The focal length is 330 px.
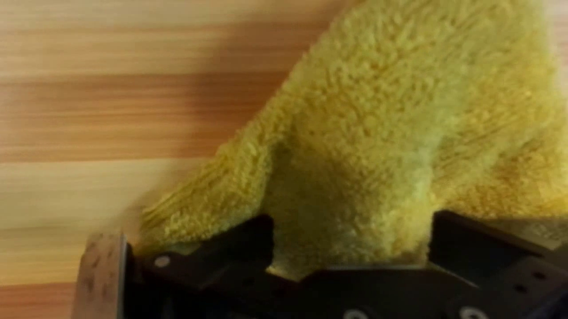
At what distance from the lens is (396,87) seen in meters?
0.095

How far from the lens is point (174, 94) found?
10.8 cm

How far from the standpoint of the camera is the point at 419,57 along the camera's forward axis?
92mm

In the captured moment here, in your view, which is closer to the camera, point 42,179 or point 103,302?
point 103,302

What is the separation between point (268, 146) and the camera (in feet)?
0.347

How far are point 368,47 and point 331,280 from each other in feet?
0.213

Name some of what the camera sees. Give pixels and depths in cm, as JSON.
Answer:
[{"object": "fuzzy yellow cloth", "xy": [377, 97], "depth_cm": 9.6}, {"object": "wooden countertop", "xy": [98, 106], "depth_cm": 10.9}]

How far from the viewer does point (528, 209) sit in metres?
0.117

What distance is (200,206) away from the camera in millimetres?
110

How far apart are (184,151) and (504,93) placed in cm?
10.8

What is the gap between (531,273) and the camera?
3.31 inches

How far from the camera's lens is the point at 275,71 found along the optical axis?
107 millimetres

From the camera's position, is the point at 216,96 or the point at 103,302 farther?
the point at 216,96

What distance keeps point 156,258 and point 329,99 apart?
0.232 ft

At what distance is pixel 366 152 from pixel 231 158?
0.143ft

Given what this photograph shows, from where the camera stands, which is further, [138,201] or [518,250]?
[138,201]

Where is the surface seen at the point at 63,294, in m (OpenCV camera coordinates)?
(-0.099, 0.061, 0.146)

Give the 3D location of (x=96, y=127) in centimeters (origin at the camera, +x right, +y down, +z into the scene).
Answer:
(-6.4, -1.1, 11.2)
